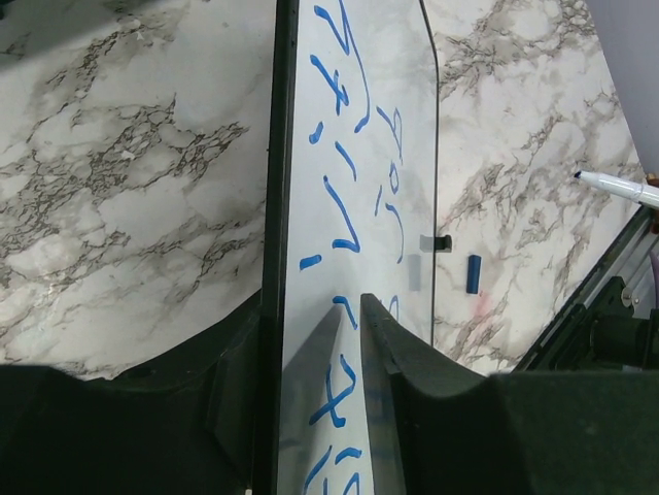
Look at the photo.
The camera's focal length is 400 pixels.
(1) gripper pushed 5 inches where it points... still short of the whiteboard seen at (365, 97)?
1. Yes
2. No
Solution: 2.
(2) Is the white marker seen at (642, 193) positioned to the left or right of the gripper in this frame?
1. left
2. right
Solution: 2.
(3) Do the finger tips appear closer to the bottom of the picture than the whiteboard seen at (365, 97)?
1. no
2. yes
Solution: 2.
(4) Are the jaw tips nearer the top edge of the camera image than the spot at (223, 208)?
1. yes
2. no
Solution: 2.
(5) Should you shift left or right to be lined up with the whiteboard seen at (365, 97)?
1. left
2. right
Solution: 2.
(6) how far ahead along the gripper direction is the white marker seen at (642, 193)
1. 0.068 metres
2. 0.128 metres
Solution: 1.
